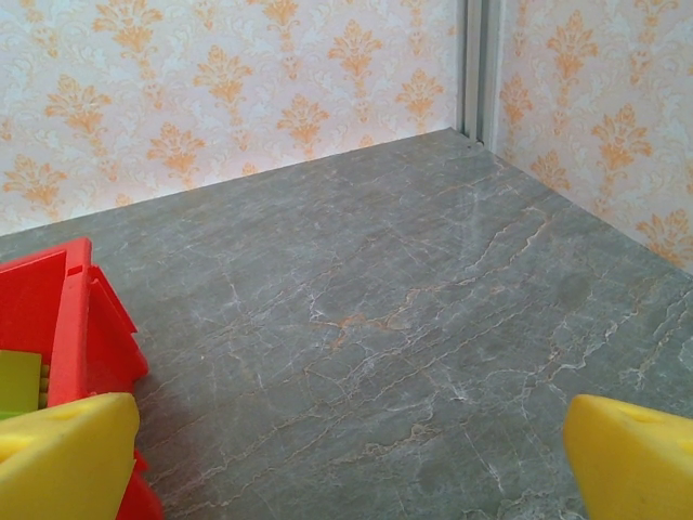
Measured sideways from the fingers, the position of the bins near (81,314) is 113 millimetres to the left.
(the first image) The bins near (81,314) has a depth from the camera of 175 millimetres.
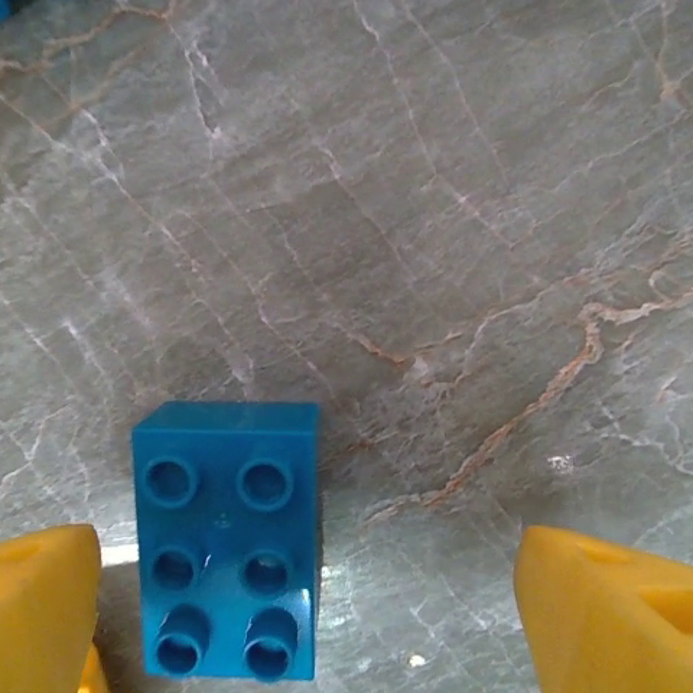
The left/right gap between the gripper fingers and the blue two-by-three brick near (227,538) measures 14 millimetres to the left.
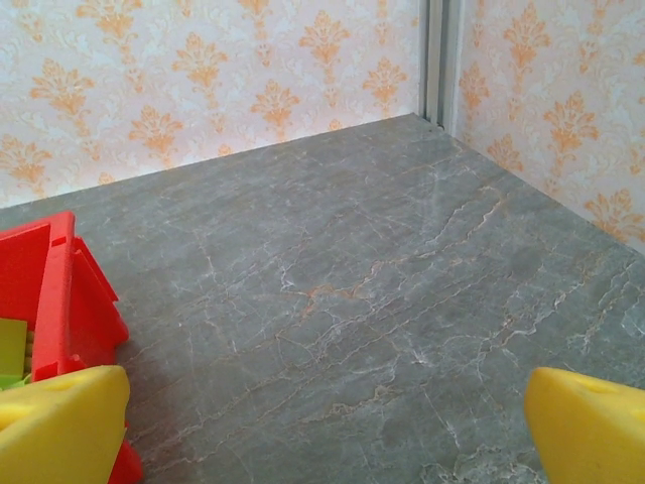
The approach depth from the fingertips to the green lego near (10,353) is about 86 millimetres.
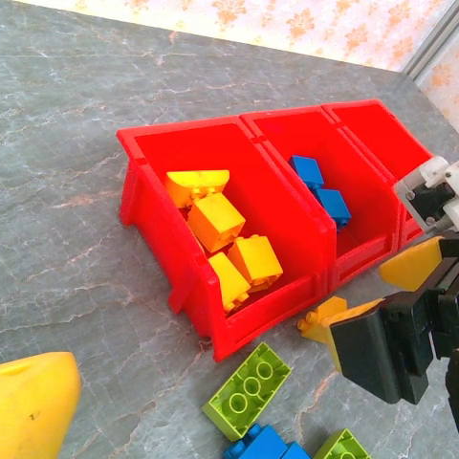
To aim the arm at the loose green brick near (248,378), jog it 8 millimetres to the left and 140 millimetres down.
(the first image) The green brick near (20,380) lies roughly 201 millimetres from the fingertips.
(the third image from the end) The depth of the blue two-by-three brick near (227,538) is 97 millimetres.
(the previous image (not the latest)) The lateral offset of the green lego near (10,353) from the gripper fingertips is 163 millimetres to the left.
